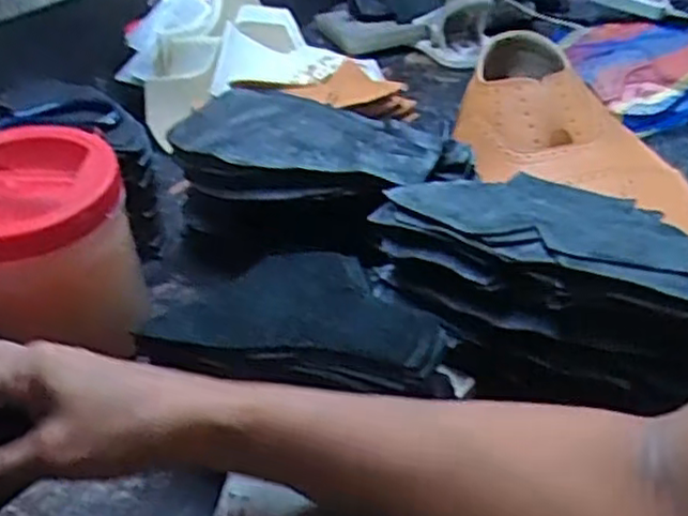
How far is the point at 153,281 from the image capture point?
0.619 m

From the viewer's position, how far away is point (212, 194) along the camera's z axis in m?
0.573

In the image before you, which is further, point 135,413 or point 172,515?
point 172,515

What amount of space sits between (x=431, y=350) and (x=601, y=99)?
0.511 m

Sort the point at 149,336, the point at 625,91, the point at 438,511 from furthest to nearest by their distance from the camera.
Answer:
the point at 625,91, the point at 149,336, the point at 438,511

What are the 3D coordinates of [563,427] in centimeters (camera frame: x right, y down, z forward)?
(10.1, 7.8, 33.6)

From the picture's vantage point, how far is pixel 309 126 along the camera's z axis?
57.9cm

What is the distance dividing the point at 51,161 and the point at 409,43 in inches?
25.28

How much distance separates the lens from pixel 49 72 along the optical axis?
771mm

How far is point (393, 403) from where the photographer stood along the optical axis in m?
0.351

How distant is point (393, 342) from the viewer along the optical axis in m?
0.376

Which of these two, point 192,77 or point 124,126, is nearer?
point 124,126

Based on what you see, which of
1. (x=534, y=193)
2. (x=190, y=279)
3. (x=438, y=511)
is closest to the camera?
(x=438, y=511)

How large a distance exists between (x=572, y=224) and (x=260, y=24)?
60.6 centimetres

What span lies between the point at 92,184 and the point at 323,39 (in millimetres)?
644

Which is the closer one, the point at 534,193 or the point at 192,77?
the point at 534,193

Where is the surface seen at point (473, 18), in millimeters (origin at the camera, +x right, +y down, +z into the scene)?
(173, -320, 979)

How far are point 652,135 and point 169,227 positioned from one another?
0.477 metres

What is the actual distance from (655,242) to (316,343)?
19.6cm

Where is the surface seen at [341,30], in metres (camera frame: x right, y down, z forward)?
(-0.003, -0.330, 1.073)

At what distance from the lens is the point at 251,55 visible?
2.843 ft

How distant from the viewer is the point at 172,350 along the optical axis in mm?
399

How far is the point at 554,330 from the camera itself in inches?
15.77
